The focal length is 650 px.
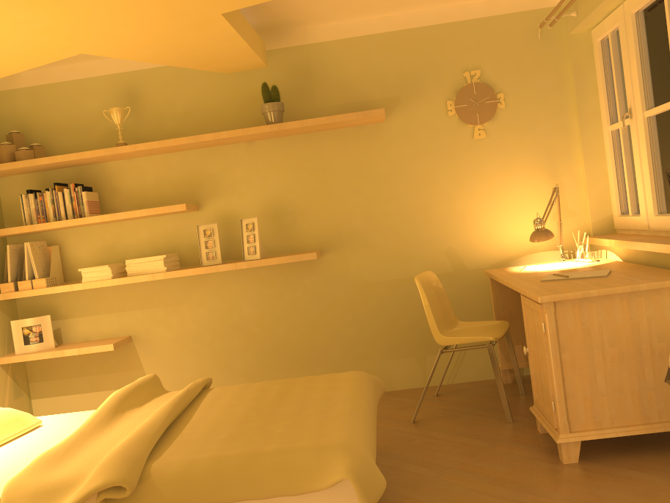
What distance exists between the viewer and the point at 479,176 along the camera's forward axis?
415cm

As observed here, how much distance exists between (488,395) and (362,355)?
849 millimetres

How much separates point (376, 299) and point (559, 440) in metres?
1.73

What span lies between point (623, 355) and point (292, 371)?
2195 millimetres

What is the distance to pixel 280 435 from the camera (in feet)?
7.42

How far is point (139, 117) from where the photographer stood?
4.28 metres

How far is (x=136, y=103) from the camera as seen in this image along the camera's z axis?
4.27m

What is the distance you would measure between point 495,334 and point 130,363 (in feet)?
7.90

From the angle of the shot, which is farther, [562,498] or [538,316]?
[538,316]

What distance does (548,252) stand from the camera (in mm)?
4149

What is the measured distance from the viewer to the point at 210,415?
2648 mm

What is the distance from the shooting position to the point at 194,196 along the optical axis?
4.28 metres

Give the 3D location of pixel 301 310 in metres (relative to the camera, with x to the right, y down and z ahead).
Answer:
(-0.22, 0.38, 4.27)

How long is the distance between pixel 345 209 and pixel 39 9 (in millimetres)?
2136

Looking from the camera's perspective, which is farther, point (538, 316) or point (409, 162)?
point (409, 162)

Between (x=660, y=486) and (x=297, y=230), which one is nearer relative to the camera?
(x=660, y=486)

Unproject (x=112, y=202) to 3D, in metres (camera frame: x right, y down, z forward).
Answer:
(-1.47, -0.33, 4.31)

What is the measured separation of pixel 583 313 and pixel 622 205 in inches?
58.7

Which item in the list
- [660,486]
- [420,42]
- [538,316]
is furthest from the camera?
[420,42]

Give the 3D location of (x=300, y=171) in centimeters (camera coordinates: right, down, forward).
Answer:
(-22, -52, 422)

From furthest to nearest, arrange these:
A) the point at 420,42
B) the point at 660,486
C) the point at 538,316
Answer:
1. the point at 420,42
2. the point at 538,316
3. the point at 660,486

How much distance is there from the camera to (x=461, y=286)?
4196 mm

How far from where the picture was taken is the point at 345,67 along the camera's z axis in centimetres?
417
